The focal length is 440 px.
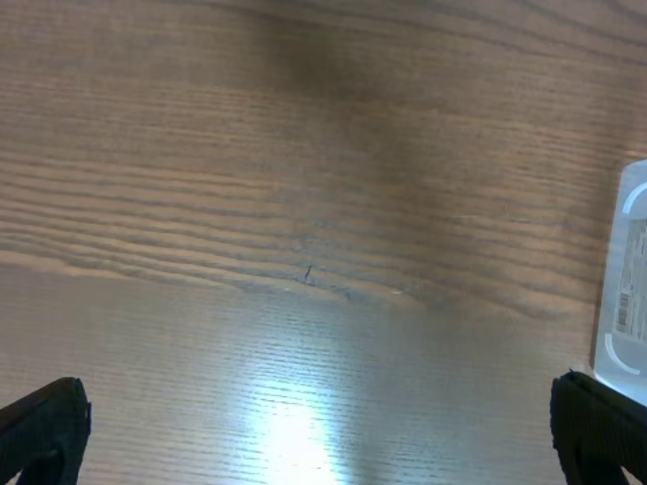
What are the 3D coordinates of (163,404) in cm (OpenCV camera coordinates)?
(-11.8, 12.1, 32.6)

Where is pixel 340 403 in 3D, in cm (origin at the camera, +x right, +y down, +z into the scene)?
(1.3, 12.0, 32.5)

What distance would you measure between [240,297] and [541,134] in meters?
0.249

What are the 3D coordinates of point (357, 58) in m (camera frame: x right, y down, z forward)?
(0.025, -0.131, 0.311)

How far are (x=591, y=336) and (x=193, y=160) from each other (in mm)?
321

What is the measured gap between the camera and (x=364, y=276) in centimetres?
31.9

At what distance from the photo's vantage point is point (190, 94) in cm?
31.4

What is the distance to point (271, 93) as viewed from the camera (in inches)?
12.32

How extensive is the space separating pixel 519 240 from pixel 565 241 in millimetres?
35

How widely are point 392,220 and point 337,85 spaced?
104 millimetres

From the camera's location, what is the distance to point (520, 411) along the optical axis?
1.064ft

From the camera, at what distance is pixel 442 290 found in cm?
32.0

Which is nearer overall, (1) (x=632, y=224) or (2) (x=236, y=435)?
(1) (x=632, y=224)

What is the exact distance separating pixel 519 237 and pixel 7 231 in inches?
14.70

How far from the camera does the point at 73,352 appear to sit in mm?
324

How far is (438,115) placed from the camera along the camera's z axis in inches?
12.31

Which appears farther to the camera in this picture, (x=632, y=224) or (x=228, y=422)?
(x=228, y=422)

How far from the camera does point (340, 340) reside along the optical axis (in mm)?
322

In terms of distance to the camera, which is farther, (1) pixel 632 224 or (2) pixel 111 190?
(2) pixel 111 190

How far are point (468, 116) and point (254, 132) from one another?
0.507 ft

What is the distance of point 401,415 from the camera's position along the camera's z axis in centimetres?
32.5
